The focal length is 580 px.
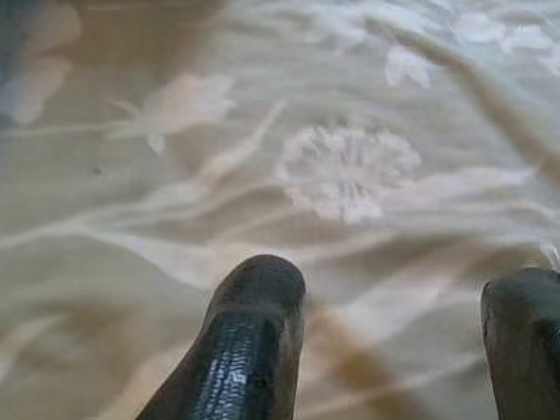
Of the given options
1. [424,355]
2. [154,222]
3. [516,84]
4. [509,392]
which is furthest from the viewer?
[516,84]

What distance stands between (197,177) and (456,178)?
0.102 metres

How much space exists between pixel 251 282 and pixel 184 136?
0.517ft

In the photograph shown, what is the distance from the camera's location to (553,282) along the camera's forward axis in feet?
0.286

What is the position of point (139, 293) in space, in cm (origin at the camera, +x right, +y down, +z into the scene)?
(-4.7, 2.8, 19.7)

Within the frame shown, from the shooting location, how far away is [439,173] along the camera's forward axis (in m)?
0.227

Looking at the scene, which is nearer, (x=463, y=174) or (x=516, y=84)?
(x=463, y=174)

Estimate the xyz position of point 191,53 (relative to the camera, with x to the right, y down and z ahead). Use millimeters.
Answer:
(-39, -71, 272)

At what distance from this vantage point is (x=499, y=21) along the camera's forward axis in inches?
11.45

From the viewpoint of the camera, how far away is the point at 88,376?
18.1 centimetres

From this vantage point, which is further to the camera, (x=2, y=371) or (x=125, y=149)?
(x=125, y=149)

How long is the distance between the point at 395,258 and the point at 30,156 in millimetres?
145

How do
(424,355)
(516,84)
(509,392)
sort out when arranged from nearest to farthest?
(509,392), (424,355), (516,84)

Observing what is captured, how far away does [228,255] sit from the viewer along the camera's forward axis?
0.672ft

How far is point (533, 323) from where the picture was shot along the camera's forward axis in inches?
2.82

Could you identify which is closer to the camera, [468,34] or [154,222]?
[154,222]

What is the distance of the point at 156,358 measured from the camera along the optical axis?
0.183m

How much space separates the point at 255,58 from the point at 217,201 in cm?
8.4

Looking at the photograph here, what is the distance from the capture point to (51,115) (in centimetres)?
24.6

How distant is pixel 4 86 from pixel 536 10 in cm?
26.0

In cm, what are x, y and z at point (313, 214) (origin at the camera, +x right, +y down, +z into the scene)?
(1.3, 0.2, 21.5)

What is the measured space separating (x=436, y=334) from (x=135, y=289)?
0.337 feet

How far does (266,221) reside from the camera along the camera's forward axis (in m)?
0.213
